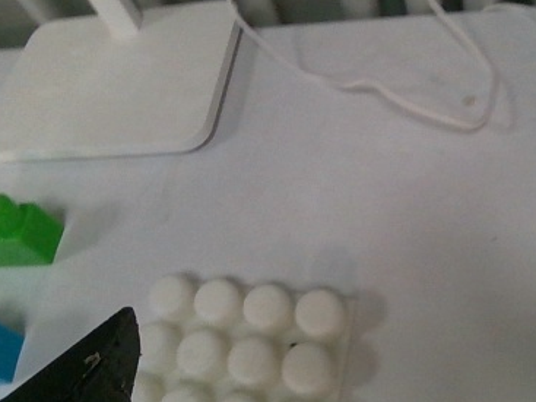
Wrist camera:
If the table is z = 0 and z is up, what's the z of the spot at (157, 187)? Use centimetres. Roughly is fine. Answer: 0cm
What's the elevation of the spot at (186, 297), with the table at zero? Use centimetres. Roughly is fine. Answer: 2cm
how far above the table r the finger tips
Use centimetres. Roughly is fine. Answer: 22cm
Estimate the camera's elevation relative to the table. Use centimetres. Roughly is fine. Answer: 32cm
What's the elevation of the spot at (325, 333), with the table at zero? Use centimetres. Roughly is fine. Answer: 2cm
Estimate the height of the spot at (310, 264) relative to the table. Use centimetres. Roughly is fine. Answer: 0cm
